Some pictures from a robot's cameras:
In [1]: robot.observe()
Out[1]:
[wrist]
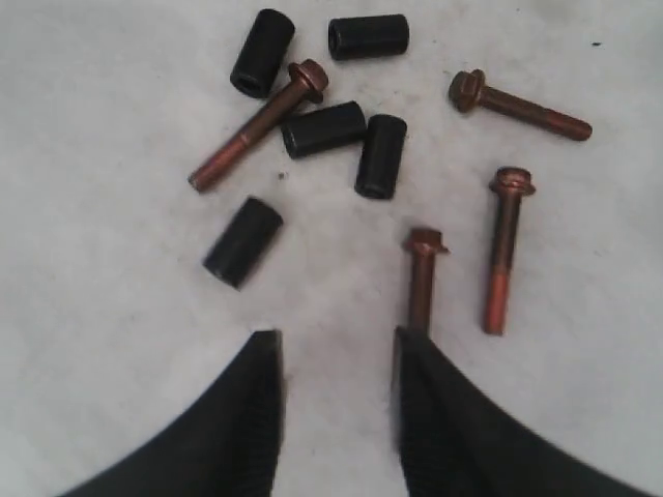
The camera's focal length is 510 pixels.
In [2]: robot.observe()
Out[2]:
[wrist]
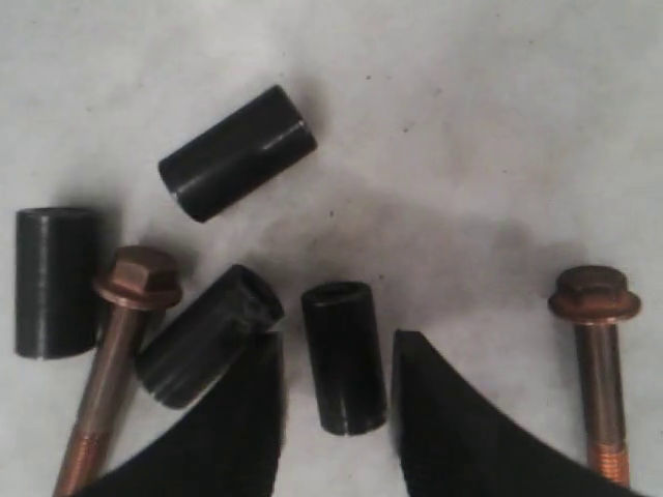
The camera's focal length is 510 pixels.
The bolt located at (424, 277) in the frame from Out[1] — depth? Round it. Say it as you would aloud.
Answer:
Eight inches
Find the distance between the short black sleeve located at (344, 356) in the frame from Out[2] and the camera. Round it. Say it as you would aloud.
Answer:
Five inches
